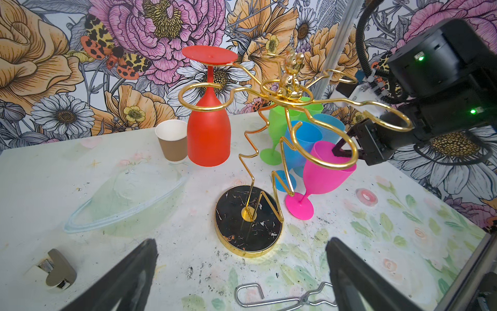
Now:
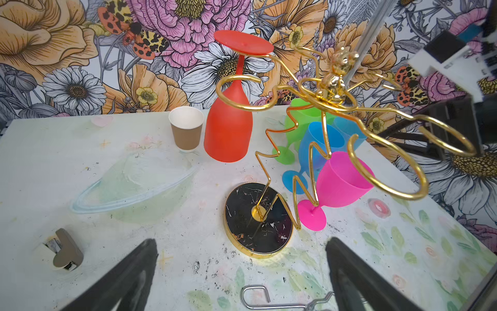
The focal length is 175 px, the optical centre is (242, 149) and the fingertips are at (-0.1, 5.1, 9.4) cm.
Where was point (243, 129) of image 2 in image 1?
[223, 135]
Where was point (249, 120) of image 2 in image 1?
[226, 125]
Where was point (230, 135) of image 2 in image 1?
[210, 141]
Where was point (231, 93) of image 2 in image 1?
[205, 101]
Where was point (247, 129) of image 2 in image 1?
[226, 134]
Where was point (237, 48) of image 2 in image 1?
[203, 60]
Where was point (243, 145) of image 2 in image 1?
[224, 149]
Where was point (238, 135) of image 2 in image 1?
[218, 140]
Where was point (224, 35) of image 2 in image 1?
[192, 49]
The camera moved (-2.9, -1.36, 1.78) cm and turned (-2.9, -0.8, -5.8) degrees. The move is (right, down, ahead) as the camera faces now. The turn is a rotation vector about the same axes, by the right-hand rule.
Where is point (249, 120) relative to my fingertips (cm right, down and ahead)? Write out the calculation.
Same point in image 1: (226, 125)
Lens distortion: small
Corrected for the turn = (226, 125) rotated by (2.9, 0.8, 5.8) degrees = (231, 115)
Disparity in x = 231 − 249 = -18 px
Pixels from centre = 231 − 242 = -11 px
Depth = (focal length × move right − pixels from centre × move ahead) / disparity = (175 × (-2.9) − (-11) × 1.78) / (-18) = (-507.5 − (-19.58)) / (-18) = -487.92 / (-18) = 27.1 cm
Right of the camera ≈ 1.1 cm
Down from the camera ≈ -4.3 cm
From the fingertips = (right, down, depth) − fingertips = (1.1, -4.3, 27.1) − (-0.1, 5.1, 9.4) = (1.2, -9.4, 17.7) cm
Between the fingers? no
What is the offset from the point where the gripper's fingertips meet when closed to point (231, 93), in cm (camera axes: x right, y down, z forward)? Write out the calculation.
Same point in image 1: (205, 101)
Lens distortion: small
Corrected for the turn = (205, 101) rotated by (2.9, 0.8, 5.8) degrees = (213, 88)
Disparity in x = 213 − 231 = -18 px
Pixels from centre = 213 − 242 = -29 px
Depth = (focal length × move right − pixels from centre × move ahead) / disparity = (175 × (-2.9) − (-29) × 1.78) / (-18) = (-507.5 − (-51.62)) / (-18) = -455.88 / (-18) = 25.3 cm
Right of the camera ≈ -1.6 cm
Down from the camera ≈ -7.7 cm
From the fingertips = (right, down, depth) − fingertips = (-1.6, -7.7, 25.3) − (-0.1, 5.1, 9.4) = (-1.5, -12.8, 15.9) cm
Between the fingers? no
